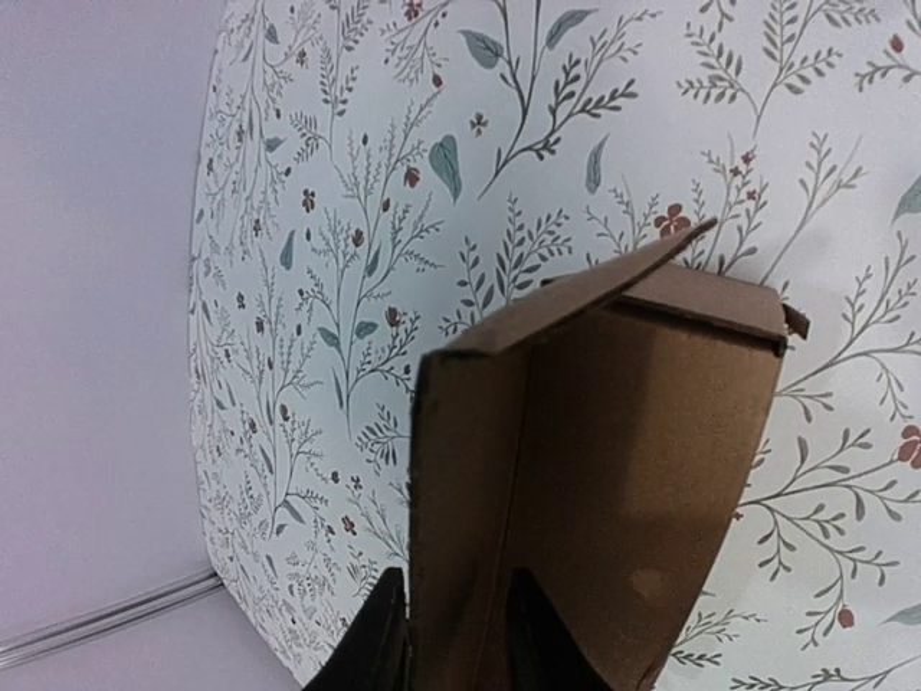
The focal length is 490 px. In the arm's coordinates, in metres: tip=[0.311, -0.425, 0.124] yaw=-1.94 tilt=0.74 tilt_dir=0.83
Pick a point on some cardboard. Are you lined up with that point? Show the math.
Cardboard: at (590, 423)
Where the gripper would land if lowered straight down: (525, 541)
Gap right in the image: about 0.013 m
Gap up in the image: about 0.033 m
Image right, in the arm's axes = (cos(yaw), sin(yaw)) = (cos(-1.94), sin(-1.94)) = (-0.361, -0.933)
Image up, in the arm's axes = (-sin(yaw), cos(yaw)) = (0.933, -0.361)
Move = gap right * image right + gap up * image up = 0.013 * (-0.361, -0.933) + 0.033 * (0.933, -0.361) = (0.026, -0.024) m
Goal = tip + move = (0.311, -0.425) + (0.026, -0.024) = (0.337, -0.449) m
Length of the move = sqrt(0.026^2 + (-0.024)^2) = 0.035 m
Lined up (within 0.02 m)? 0.035 >= 0.02, so no
